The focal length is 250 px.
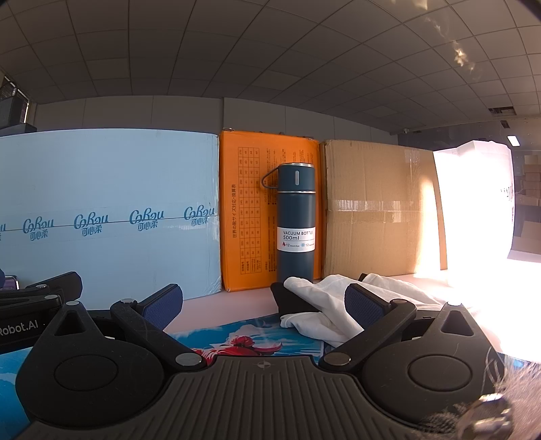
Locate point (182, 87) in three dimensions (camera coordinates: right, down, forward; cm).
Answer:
(-119.3, -209.5, 329.0)

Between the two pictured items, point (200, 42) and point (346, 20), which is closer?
point (346, 20)

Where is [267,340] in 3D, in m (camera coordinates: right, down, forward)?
(0.007, 0.133, 0.272)

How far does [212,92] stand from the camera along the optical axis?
3.577 metres

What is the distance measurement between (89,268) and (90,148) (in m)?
0.171

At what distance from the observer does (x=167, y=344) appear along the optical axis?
6.4 centimetres

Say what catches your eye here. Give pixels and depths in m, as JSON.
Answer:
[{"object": "counter", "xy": [230, 304], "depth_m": 0.378}]

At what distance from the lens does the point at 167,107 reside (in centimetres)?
353.3

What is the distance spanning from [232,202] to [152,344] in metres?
0.371

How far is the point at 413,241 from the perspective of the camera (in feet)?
1.557

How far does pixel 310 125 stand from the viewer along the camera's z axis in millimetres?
4414

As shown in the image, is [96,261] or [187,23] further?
[187,23]

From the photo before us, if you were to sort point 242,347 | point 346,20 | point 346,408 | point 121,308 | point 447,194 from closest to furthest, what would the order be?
point 346,408
point 121,308
point 242,347
point 447,194
point 346,20

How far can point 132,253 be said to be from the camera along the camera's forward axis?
33.6 centimetres

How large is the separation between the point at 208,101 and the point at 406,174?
4.035m

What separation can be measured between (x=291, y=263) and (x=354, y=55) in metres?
3.045

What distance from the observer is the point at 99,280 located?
30.6 cm

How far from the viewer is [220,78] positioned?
3.110 metres
